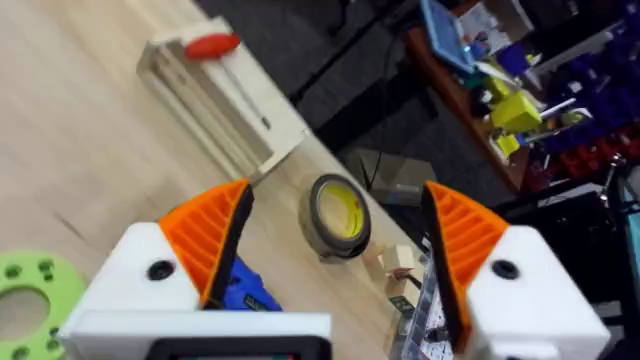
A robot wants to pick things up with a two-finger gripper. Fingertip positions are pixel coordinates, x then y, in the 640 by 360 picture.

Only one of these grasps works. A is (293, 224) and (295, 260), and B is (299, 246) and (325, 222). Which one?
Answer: B

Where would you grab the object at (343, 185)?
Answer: [[338, 232], [354, 264]]

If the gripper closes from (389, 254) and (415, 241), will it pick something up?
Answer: No

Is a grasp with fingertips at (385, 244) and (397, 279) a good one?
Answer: Yes

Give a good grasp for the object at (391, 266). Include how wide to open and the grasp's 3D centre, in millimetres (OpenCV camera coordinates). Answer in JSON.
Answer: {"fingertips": [[382, 242], [395, 282]], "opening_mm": 56, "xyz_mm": [89, 122, 507]}

